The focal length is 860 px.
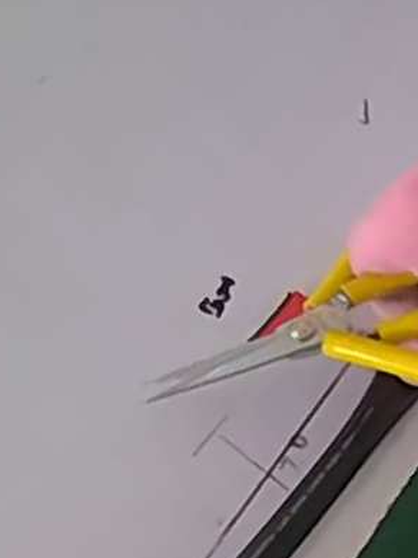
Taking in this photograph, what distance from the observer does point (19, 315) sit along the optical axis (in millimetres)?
581

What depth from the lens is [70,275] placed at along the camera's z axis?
1.965 feet

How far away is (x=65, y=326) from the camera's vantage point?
589mm

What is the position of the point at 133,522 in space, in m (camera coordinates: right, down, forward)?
(-0.048, 0.157, 0.546)

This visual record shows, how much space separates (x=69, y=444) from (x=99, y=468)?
0.085 feet

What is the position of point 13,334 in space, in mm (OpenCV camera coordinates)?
(-132, 37, 576)

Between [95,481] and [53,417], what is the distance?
0.170ft

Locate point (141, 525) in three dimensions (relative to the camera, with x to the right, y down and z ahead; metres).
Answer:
(-0.044, 0.159, 0.546)

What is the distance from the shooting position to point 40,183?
60.6 centimetres

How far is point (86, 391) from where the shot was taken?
22.97 inches

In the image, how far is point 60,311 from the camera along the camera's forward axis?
1.941 ft

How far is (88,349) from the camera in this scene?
0.591m

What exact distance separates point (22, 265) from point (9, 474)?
0.144 meters

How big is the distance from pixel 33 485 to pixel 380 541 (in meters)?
0.655

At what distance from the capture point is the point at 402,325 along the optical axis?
0.982 feet

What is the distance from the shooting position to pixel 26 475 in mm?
540
